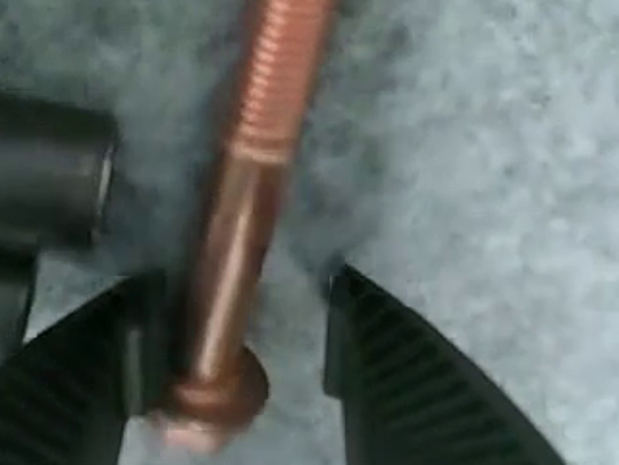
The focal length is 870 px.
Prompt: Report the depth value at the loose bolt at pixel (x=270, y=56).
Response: 9.9 cm

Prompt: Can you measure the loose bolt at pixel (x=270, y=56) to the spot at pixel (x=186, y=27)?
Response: 1.3 cm

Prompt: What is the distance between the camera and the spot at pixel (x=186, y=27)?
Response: 10.4 cm

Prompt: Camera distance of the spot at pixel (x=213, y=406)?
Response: 11.6 cm

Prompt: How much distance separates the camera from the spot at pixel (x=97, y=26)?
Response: 10.3 cm

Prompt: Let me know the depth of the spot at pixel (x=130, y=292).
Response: 11.7 cm

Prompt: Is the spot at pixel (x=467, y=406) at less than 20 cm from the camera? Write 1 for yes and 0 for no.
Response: 1

